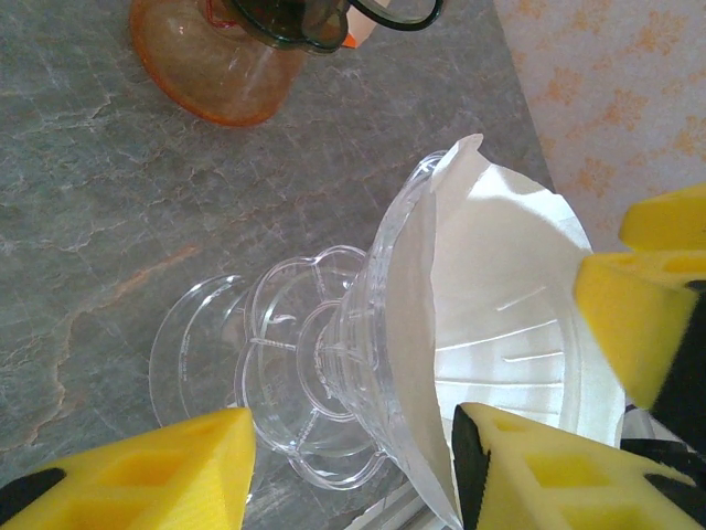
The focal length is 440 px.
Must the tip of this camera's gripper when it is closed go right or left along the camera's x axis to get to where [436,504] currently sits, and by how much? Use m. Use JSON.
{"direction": "right", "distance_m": 0.019}

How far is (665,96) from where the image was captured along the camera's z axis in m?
0.553

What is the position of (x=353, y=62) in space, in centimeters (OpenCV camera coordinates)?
(0.5, -18.3, 38.9)

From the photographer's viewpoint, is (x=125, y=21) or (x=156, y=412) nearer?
(x=156, y=412)

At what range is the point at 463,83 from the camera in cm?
51.3

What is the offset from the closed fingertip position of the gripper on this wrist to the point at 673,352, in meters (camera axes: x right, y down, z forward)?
(0.071, -0.016, 0.001)

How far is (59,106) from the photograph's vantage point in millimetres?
225

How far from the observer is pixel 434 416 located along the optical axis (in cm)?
9.0

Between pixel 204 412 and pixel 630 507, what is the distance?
8.57 inches

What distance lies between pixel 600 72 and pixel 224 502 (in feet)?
2.348

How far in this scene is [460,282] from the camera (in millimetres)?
151

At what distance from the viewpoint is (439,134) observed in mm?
452

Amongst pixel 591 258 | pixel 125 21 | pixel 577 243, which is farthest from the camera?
pixel 125 21

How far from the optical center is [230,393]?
247 millimetres

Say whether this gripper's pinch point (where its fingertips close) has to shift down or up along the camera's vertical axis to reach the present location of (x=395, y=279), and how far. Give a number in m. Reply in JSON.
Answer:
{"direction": "up", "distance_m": 0.032}

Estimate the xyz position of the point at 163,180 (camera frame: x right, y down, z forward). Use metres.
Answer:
(-0.107, -0.050, 0.252)

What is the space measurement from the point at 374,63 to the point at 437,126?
93mm

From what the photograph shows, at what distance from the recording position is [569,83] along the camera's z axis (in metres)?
0.630

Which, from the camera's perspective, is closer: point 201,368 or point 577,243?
point 577,243

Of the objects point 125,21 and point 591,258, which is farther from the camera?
point 125,21

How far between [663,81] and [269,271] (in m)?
0.581

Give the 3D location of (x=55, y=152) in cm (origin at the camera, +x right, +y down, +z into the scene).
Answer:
(-14.8, -5.8, 21.9)

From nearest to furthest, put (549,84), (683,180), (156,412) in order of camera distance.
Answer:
(156,412), (683,180), (549,84)

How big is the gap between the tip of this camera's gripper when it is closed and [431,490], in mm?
22

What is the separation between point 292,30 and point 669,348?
0.668ft

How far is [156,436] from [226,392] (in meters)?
0.178

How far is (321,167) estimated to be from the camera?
1.094 feet
